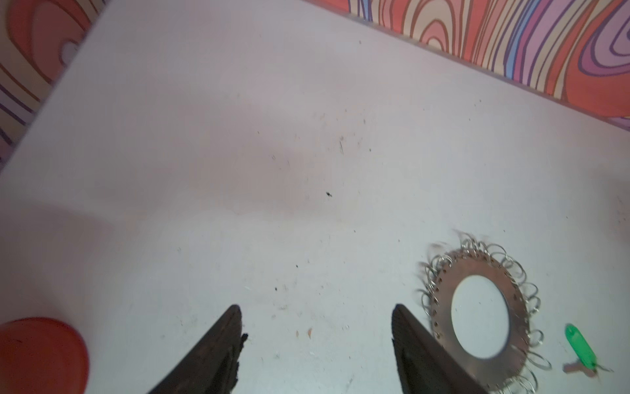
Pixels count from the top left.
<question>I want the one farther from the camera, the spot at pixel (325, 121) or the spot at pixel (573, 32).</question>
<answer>The spot at pixel (573, 32)</answer>
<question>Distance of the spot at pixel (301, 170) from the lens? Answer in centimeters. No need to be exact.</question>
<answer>26 centimeters</answer>
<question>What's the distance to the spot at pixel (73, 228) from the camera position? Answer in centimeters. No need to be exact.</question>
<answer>20 centimeters</answer>
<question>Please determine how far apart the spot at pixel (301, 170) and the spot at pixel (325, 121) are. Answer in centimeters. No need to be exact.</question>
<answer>7 centimeters</answer>
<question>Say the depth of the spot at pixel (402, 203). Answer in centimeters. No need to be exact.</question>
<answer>28 centimeters</answer>
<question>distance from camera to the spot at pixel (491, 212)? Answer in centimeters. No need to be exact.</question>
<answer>31 centimeters</answer>
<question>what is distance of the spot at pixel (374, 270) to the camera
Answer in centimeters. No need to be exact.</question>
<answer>25 centimeters</answer>
